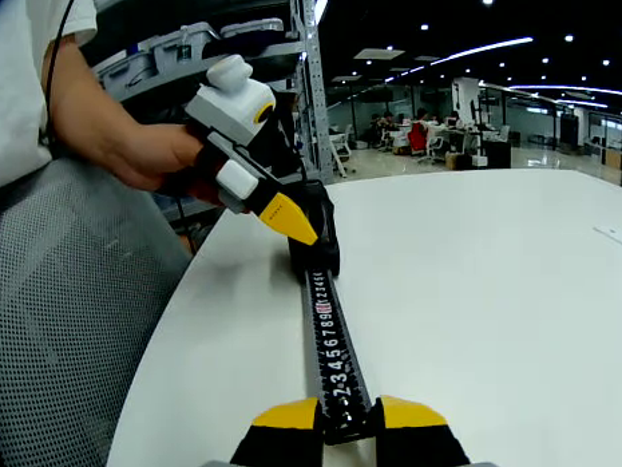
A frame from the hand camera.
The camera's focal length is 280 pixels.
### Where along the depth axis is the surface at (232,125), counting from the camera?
25 centimetres.

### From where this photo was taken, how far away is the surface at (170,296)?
31 centimetres.

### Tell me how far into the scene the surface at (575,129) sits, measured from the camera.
380 centimetres.

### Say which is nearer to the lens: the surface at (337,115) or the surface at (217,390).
The surface at (217,390).

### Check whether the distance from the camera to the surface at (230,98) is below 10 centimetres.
No.

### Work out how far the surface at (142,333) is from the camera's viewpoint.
24 centimetres.

